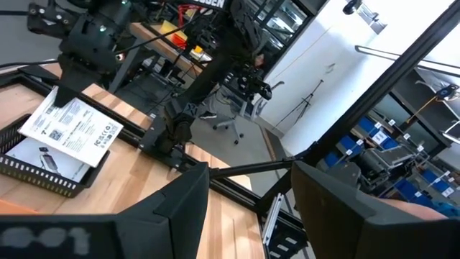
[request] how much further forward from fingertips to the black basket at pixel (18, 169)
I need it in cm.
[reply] The axial distance from the jaws to the black basket at pixel (18, 169) is 22.0 cm.
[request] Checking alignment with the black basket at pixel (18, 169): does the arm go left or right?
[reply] Compared with the jaws, the black basket at pixel (18, 169) is off to the left.
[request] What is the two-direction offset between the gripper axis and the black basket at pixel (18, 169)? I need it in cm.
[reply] Aligning the claw with the black basket at pixel (18, 169) in the gripper's frame takes 34.3 cm left and 12.2 cm down.
